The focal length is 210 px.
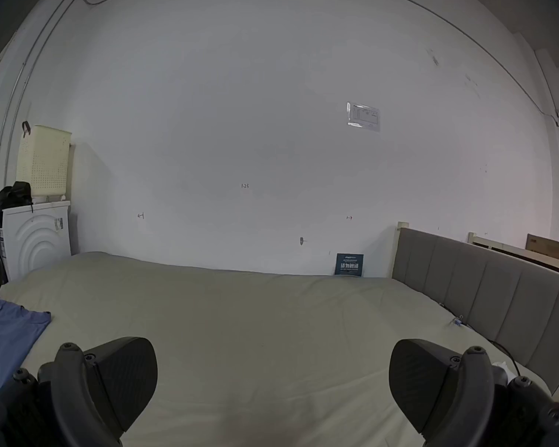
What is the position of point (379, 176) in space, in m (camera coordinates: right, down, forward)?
(0.602, -0.289, 1.171)

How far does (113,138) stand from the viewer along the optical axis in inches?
40.32

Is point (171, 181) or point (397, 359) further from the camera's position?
point (171, 181)

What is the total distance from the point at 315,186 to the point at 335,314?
27.92 inches

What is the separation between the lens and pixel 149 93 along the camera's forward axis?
1009 millimetres

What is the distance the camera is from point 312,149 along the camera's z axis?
1132 millimetres

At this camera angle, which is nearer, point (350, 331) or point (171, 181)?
point (350, 331)

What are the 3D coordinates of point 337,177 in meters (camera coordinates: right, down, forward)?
(0.333, -0.264, 1.157)

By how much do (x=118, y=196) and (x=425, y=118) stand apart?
6.985 feet

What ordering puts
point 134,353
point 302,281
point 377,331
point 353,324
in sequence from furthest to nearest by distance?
point 302,281 > point 353,324 > point 377,331 > point 134,353

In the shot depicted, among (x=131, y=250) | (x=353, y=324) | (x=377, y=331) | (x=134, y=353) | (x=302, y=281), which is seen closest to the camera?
(x=134, y=353)

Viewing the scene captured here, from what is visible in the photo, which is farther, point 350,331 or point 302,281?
point 302,281

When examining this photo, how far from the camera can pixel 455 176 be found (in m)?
1.204

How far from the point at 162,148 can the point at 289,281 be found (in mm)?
1032

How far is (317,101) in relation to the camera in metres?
1.103

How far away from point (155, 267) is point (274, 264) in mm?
664

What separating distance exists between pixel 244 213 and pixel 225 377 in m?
0.869

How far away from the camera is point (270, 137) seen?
1.108 metres

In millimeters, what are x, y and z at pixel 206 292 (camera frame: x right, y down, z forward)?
(-298, 277, 790)

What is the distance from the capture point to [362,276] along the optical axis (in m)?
1.219

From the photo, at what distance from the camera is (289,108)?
3.600 feet

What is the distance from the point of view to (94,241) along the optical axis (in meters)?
1.076

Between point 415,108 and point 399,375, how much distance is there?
165.0cm
